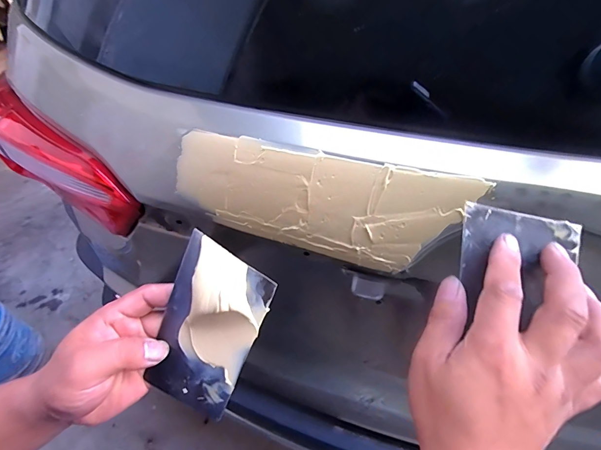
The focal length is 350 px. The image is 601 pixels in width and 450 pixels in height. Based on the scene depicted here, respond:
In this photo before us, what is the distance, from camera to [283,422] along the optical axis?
665 mm

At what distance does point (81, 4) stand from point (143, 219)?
0.428m

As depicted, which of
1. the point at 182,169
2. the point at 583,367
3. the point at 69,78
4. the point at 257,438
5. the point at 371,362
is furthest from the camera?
the point at 257,438

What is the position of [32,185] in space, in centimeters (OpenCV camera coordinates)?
(-161.5, -23.8, 207.1)

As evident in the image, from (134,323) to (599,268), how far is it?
364mm

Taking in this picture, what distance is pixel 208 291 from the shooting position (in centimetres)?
25.0

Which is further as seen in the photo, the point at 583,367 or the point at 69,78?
the point at 69,78

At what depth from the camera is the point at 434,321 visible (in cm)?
23.5

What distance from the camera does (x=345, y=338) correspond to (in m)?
0.480

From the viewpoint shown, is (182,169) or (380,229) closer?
(380,229)

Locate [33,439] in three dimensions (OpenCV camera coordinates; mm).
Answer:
(-214, 172, 276)

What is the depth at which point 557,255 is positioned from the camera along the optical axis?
0.218 metres

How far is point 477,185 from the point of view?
26.2 cm

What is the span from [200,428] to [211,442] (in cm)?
7.1

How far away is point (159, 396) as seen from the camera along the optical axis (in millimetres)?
1331

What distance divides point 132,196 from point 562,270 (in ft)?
1.292

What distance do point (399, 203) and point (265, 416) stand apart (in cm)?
56.3

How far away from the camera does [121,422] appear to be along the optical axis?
128.0 centimetres

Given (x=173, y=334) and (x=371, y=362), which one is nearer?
(x=173, y=334)

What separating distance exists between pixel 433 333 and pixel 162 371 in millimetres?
211

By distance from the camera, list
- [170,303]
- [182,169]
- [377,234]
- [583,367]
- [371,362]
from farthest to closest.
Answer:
[371,362], [182,169], [377,234], [170,303], [583,367]

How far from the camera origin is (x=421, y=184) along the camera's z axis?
27.3 cm

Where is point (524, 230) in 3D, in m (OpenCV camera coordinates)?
(0.153, 0.003, 0.240)
